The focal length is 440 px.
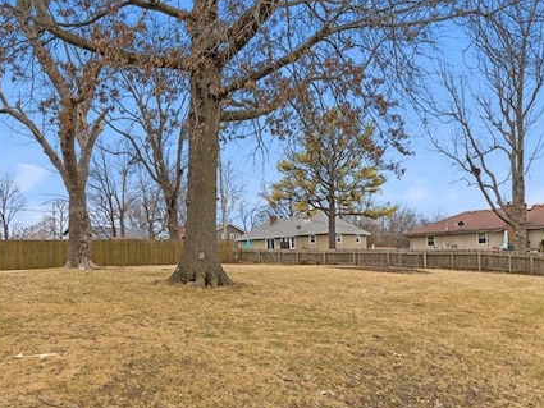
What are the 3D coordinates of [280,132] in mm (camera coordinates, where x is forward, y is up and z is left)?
(9536, 1537, -193)

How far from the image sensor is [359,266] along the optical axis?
21.4 meters

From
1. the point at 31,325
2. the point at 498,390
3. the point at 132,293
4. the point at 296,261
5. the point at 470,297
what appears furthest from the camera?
the point at 296,261

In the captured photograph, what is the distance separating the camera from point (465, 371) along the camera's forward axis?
15.9 feet

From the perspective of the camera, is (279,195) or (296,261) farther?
(279,195)

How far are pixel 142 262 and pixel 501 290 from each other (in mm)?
18482

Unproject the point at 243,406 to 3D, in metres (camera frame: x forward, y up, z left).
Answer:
(3.55, -1.65, 0.23)

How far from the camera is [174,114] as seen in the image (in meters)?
11.4

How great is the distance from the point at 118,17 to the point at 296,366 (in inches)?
263

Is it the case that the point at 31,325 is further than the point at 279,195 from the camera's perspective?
No

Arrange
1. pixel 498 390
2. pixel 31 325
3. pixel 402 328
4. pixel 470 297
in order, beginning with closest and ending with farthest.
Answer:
1. pixel 498 390
2. pixel 31 325
3. pixel 402 328
4. pixel 470 297

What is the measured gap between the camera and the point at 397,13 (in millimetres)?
6202

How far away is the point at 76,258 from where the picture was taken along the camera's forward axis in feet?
48.8

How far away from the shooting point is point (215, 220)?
8.88m

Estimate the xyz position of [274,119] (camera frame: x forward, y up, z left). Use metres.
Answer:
(9.32, 1.77, -0.05)

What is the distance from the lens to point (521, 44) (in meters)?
6.43

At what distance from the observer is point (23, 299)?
6791 millimetres

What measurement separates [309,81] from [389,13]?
6.24ft

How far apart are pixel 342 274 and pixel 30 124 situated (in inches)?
439

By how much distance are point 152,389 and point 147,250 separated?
71.8 feet

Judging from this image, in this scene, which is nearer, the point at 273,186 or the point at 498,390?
the point at 498,390

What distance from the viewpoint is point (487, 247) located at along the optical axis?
107 feet

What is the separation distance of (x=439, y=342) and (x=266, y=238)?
3683cm
